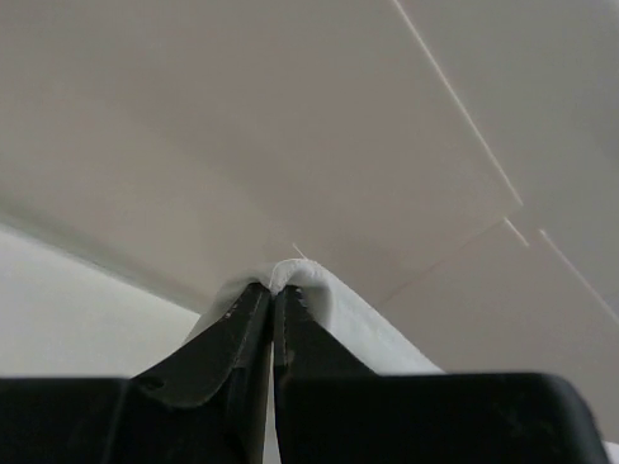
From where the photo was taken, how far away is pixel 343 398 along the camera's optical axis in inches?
1.30

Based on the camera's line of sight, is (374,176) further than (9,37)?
Yes

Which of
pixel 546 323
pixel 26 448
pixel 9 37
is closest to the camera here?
pixel 26 448

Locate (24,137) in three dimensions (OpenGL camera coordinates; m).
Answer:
(-0.324, 0.108, -0.546)

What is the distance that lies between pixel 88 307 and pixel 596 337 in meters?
0.800

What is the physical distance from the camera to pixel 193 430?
0.046m

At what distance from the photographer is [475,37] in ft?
2.200

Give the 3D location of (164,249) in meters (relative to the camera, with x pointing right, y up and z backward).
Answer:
(-0.221, -0.026, -0.743)

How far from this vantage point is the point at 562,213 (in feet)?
2.765

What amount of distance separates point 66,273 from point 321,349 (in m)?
0.644

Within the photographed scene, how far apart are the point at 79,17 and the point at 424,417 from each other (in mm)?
546

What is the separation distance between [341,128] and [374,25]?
0.142 m

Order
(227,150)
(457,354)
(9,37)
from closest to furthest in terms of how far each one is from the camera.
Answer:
(9,37) → (227,150) → (457,354)

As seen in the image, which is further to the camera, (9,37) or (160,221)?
(160,221)

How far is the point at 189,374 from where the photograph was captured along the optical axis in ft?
0.256

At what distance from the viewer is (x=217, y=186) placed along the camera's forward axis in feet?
2.247

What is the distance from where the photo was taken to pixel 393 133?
0.705 metres

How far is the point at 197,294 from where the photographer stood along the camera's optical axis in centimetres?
84.1

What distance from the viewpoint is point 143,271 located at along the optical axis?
2.494 feet

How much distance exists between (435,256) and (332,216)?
10.98 inches

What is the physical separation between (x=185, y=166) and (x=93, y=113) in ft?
0.439

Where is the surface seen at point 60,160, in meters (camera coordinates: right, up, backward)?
(-0.300, 0.086, -0.581)

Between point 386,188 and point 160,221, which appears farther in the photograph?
point 386,188
